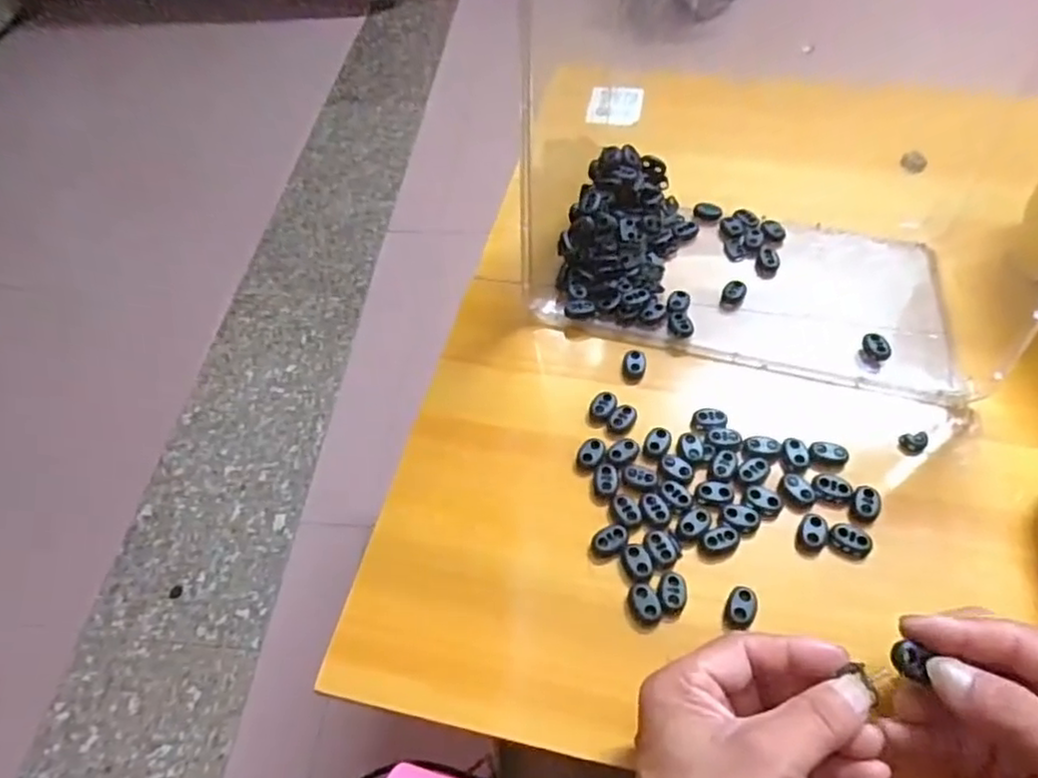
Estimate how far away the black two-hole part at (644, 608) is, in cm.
36.1
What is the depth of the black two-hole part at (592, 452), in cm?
41.5
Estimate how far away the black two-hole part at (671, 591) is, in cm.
36.3
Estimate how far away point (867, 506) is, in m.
0.380
